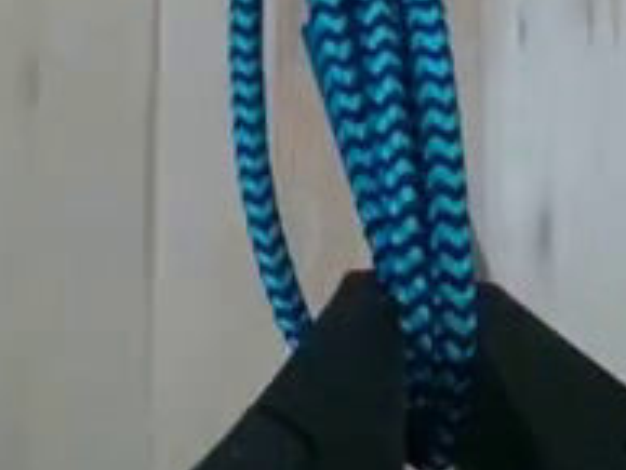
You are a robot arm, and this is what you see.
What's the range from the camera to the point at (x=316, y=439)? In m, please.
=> Around 0.072 m.
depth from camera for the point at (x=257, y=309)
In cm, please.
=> About 39.4 cm.
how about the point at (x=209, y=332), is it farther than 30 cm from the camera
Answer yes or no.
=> yes
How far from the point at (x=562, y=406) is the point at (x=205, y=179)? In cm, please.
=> approx 32.4 cm
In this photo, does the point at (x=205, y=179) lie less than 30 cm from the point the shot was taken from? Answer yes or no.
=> no
